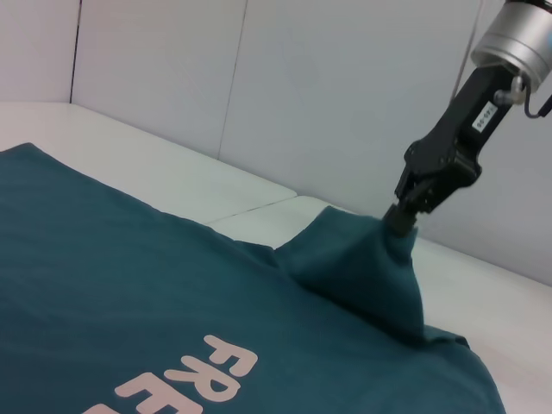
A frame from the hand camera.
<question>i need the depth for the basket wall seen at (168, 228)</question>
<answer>Not visible</answer>
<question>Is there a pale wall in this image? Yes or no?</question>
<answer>Yes</answer>
